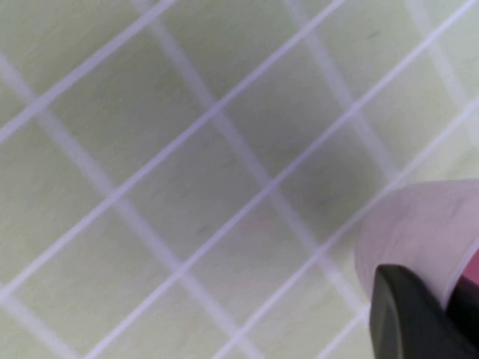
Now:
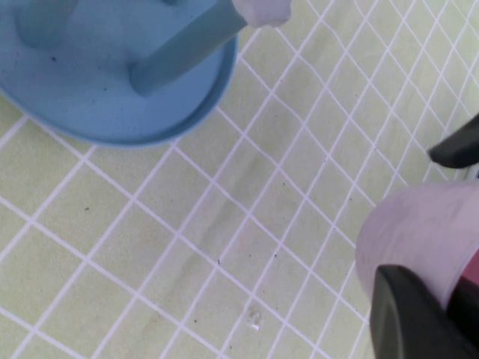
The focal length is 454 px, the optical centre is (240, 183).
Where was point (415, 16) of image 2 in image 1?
out of view
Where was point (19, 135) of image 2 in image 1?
out of view
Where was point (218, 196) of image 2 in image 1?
out of view
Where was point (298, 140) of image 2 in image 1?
out of view
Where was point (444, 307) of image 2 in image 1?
on the gripper
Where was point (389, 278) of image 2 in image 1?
on the gripper
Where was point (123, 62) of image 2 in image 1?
out of view
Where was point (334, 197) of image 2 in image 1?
out of view
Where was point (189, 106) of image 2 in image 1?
out of view
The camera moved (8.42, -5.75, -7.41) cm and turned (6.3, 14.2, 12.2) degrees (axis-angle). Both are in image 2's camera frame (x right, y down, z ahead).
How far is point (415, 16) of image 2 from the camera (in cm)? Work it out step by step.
Match in image 1: out of view, so can't triangulate
Estimated depth ≈ 51.7 cm
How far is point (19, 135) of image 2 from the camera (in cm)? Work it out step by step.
Match in image 1: out of view, so can't triangulate
Estimated depth ≈ 27.1 cm
